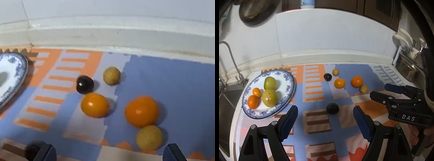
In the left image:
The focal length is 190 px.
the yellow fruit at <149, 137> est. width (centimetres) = 3
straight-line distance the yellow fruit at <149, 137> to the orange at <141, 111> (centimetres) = 3
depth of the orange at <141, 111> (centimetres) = 21
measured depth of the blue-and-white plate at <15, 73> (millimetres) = 335
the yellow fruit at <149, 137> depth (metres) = 0.19
